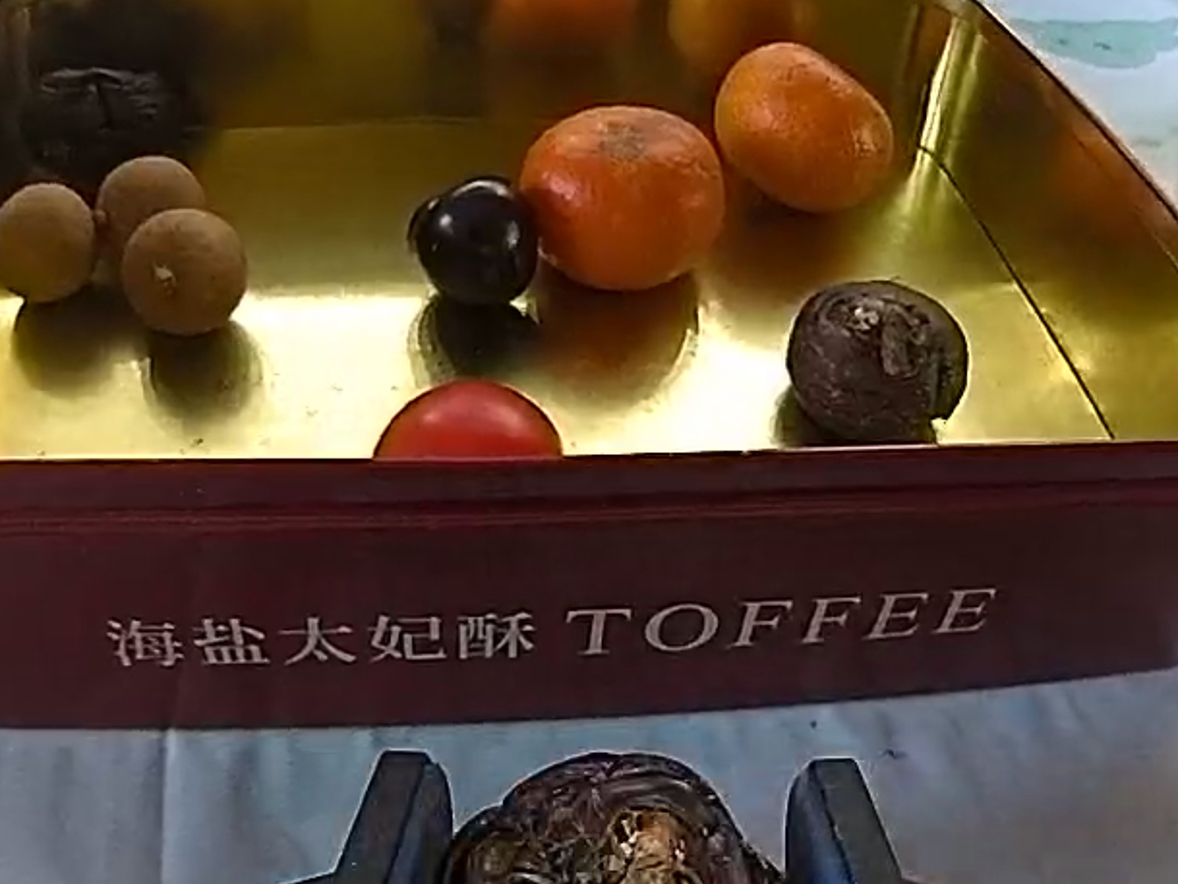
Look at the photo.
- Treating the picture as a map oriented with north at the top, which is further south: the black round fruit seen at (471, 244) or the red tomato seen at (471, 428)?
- the red tomato
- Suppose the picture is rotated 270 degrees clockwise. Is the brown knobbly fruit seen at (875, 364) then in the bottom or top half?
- top
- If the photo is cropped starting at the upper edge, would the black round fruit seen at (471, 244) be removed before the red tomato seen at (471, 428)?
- yes
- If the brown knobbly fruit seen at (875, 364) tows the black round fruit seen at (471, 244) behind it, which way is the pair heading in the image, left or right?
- right
